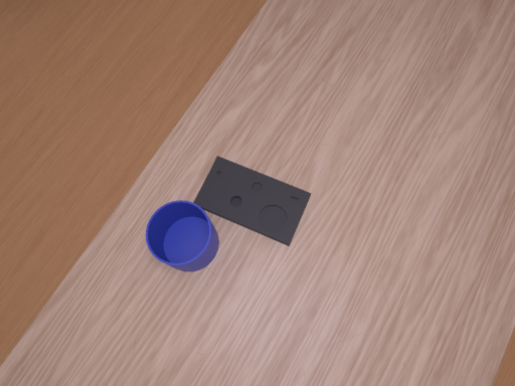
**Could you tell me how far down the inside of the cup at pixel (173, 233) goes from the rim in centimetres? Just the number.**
7.6

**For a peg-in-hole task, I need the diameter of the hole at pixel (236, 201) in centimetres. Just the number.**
1.9

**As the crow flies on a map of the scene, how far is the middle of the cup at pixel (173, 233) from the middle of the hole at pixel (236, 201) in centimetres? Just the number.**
9.5

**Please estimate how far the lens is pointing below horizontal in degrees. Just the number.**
72

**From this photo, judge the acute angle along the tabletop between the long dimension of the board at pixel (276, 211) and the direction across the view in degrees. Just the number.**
24

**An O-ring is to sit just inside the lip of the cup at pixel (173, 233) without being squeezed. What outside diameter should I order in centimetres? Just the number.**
8.4

